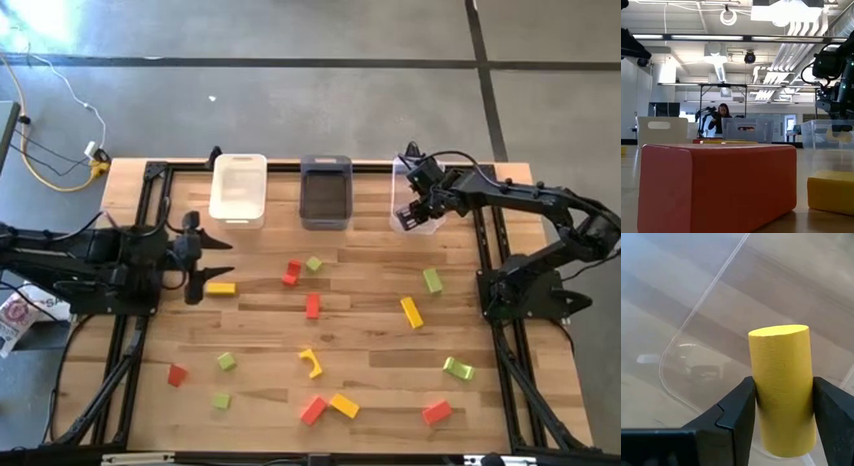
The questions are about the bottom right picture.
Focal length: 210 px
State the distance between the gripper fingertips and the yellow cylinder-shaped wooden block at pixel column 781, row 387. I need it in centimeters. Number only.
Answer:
1.4
